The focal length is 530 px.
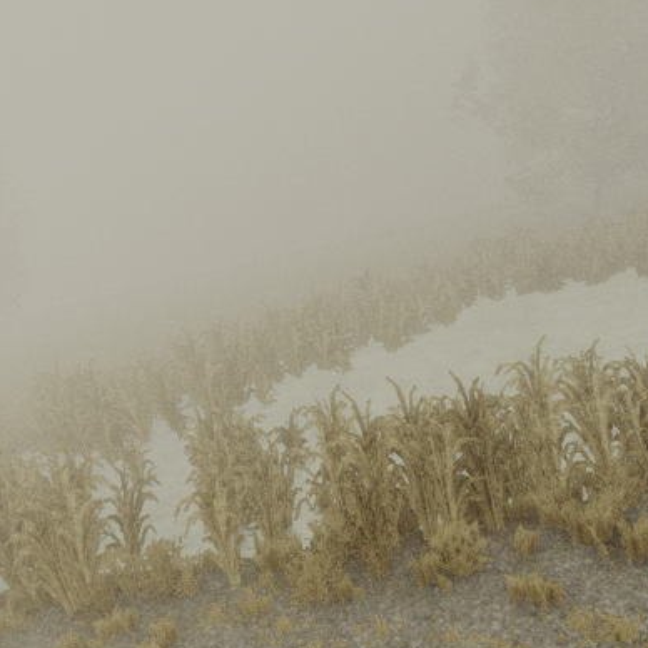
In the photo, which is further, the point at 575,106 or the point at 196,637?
the point at 575,106

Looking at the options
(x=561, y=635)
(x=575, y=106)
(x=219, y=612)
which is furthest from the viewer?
(x=575, y=106)

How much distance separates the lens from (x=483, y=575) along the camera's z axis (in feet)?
18.7

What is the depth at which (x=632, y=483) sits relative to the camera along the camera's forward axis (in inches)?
253

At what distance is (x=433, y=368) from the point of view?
15.2 m

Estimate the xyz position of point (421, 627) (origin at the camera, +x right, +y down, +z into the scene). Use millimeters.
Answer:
(964, 3047, 5138)

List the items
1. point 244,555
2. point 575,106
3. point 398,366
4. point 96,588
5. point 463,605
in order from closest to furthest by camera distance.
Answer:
point 463,605 → point 96,588 → point 244,555 → point 398,366 → point 575,106

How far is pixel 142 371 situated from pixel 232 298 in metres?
19.3

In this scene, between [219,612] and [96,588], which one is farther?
[96,588]

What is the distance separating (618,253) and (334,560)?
1706 centimetres

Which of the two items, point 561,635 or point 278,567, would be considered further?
point 278,567

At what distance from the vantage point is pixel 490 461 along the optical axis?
21.2ft

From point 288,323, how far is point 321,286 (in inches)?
522

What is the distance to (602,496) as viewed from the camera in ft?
20.5

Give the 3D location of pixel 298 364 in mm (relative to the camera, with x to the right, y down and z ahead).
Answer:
(-798, 1261, 15361)

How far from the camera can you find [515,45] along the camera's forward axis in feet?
112

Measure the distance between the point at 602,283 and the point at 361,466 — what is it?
15.7 metres

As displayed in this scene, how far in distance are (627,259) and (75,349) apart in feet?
82.4

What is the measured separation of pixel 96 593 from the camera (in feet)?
20.2

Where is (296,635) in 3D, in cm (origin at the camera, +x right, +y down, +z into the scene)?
(-30, 329, 532)

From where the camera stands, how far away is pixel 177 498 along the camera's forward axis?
10099 mm

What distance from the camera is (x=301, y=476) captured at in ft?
32.8
